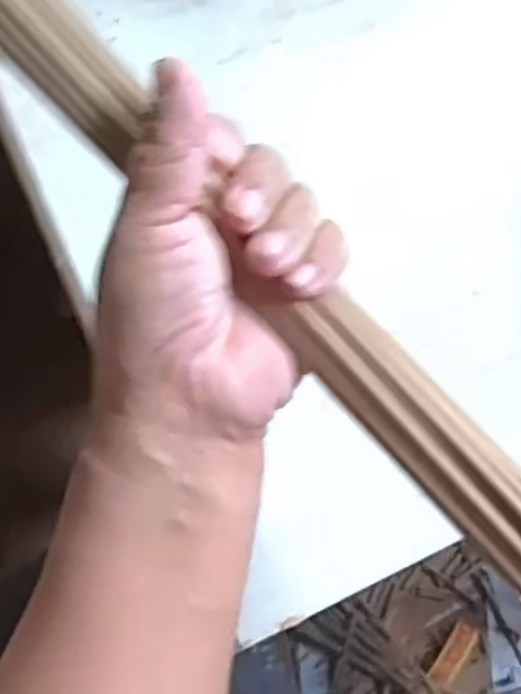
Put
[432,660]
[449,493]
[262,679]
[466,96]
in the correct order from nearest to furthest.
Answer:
[449,493]
[262,679]
[466,96]
[432,660]

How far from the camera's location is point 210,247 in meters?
0.261

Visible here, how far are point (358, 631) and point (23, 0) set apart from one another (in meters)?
0.618

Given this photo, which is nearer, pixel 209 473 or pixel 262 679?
pixel 209 473

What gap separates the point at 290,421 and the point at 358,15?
0.212 m

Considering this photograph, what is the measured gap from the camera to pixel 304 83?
41.8 cm

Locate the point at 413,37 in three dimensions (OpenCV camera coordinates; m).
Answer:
(0.078, -0.157, 0.424)

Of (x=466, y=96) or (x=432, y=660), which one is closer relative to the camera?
(x=466, y=96)

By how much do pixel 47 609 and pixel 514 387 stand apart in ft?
0.704

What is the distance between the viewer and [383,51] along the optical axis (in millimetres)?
423

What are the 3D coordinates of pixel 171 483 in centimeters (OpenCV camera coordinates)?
(-2.7, 4.1, 26.2)

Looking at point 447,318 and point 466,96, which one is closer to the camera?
point 447,318

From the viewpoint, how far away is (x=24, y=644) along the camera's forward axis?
0.898 ft

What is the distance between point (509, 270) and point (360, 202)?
7.5cm

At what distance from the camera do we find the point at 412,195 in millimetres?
400

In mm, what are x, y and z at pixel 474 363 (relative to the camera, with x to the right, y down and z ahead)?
(95, 7, 374)

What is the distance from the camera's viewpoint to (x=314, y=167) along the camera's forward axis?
404 millimetres

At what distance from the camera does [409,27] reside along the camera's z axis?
0.426 metres

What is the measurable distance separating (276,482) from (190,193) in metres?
0.154

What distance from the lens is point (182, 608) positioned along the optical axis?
267 mm

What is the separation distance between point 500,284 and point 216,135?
16.6cm

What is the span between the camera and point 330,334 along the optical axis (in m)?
0.264

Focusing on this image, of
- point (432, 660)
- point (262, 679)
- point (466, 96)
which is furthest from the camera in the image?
point (432, 660)
